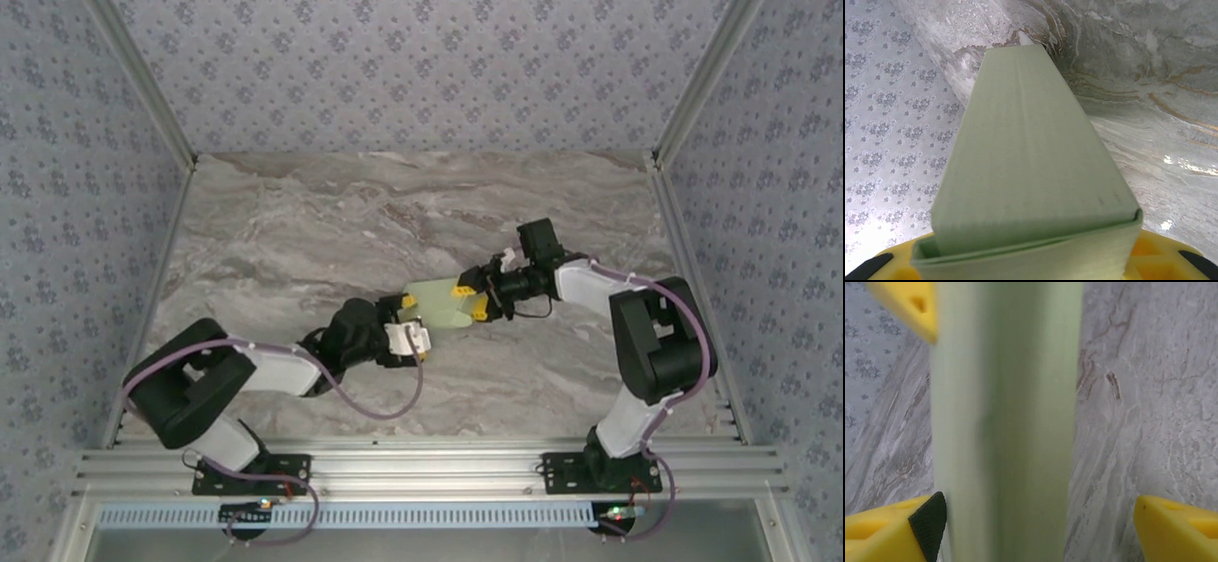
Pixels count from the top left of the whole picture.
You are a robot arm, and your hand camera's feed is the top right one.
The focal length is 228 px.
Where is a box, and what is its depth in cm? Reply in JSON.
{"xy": [1031, 152], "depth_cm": 6.9}
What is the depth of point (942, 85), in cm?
67.5
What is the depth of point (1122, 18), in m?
0.101
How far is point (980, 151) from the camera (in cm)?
7.0
